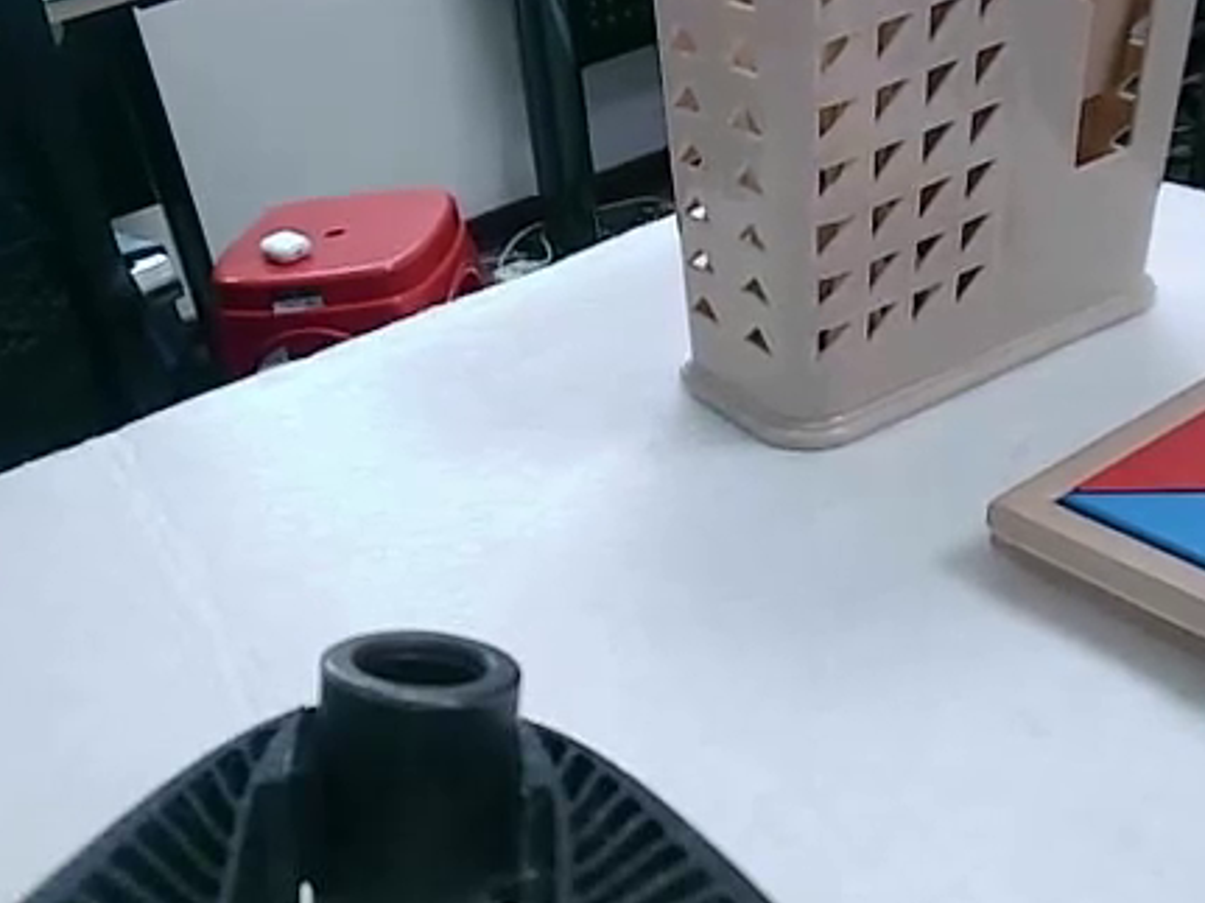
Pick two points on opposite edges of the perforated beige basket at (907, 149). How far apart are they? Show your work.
Real span ≈ 12.7 cm
Edges: (675, 166), (1164, 166)
Span in the image = 1164 − 675 = 489 px
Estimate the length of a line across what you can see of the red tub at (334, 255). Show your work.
Real span ≈ 25.0 cm
Edges: (216, 303), (465, 226)
Span in the image = √((465 − 216)² + (303 − 226)²) = 261 px
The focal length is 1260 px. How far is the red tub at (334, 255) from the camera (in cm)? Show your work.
Depth = focal length × real span ÷ span in the image = 1260 × 25.0 ÷ 261 = 120.7 cm
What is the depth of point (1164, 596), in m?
0.249
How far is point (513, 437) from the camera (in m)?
0.372
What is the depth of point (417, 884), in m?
0.121
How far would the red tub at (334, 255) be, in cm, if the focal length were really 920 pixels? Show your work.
Depth = focal length × real span ÷ span in the image = 920 × 25.0 ÷ 261 = 88.1 cm
